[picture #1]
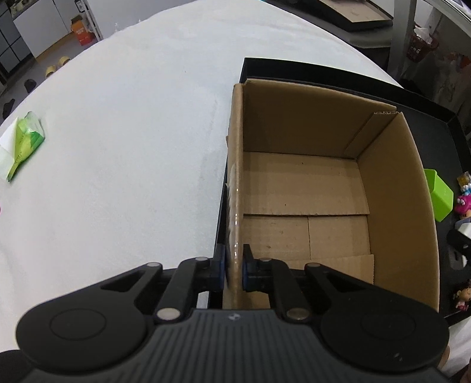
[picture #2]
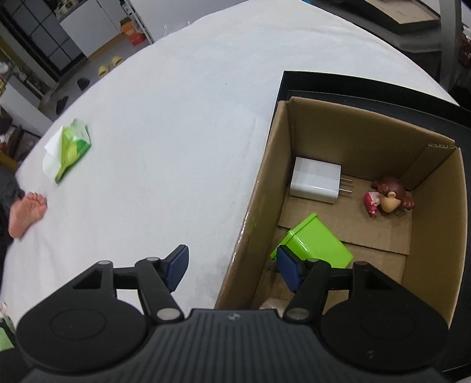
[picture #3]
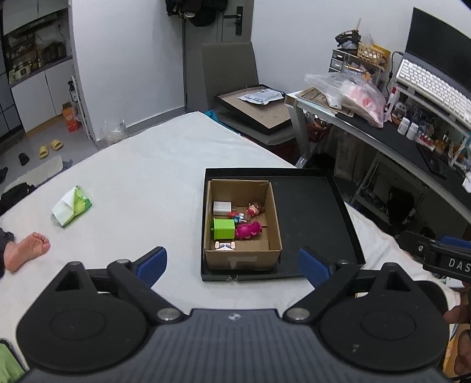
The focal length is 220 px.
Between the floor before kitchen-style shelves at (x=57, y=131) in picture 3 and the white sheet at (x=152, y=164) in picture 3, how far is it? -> It comes to 201.4 centimetres.
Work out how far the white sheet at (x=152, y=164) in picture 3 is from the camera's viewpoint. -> Somewhere near 72.3 centimetres.
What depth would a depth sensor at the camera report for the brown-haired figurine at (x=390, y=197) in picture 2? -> Depth: 15.8 centimetres.
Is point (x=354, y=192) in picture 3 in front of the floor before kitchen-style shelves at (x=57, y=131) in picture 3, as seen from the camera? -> yes
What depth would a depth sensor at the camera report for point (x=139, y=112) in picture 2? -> Approximately 35.2 centimetres.
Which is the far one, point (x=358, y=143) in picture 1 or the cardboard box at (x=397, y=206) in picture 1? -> Point (x=358, y=143) in picture 1, by depth.
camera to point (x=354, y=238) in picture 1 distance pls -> I'd estimate 19.2 centimetres.
